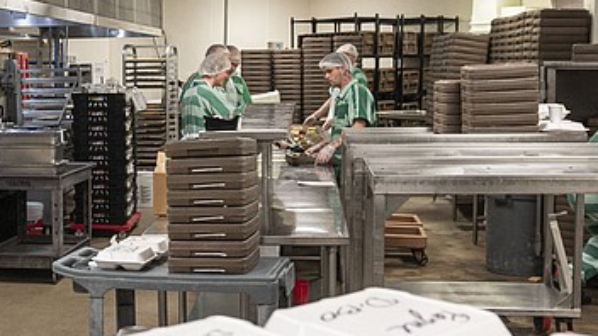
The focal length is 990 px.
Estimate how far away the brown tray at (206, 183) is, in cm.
320.5
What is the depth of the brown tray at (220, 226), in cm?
324.4
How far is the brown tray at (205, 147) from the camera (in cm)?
317.7
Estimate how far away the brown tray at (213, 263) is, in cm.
326.8
